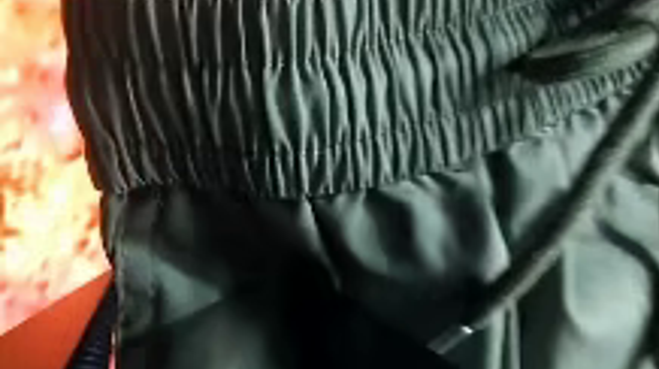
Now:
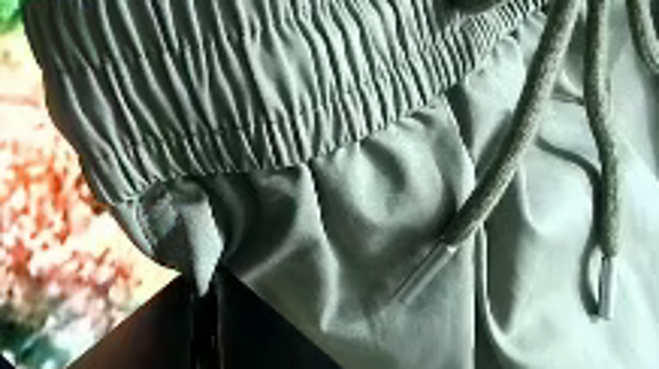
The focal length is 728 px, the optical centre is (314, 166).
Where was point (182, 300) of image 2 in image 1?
on the gripper
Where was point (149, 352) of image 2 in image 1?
on the gripper
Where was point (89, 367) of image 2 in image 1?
on the gripper
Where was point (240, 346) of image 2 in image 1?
on the gripper
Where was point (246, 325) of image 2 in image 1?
on the gripper
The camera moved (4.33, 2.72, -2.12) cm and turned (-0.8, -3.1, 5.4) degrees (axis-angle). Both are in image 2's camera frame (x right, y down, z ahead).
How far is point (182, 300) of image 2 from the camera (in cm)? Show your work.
In image 1: it moves with the camera, so can't triangulate
Depth by eye ≈ 13.9 cm
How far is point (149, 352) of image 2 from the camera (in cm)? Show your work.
In image 1: it moves with the camera, so can't triangulate
Depth by eye ≈ 11.5 cm
